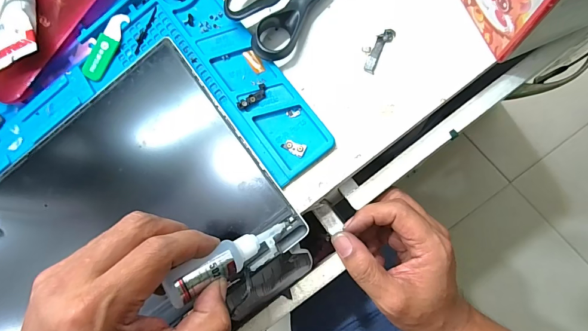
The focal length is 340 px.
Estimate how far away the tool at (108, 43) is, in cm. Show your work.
Opposite edges: (124, 14), (88, 79)
Real size across the view ~ 7.3 cm
Size in the image = sqrt((124 - 88)**2 + (79 - 14)**2) = 74 px
Distance = focal length * real size / size in the image = 340 * 7.3 / 74 = 33.5 cm
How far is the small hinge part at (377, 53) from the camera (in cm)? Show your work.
Opposite edges: (390, 28), (365, 71)
Real size across the view ~ 4.2 cm
Size in the image = sqrt((390 - 365)**2 + (71 - 28)**2) = 50 px
Distance = focal length * real size / size in the image = 340 * 4.2 / 50 = 28.6 cm
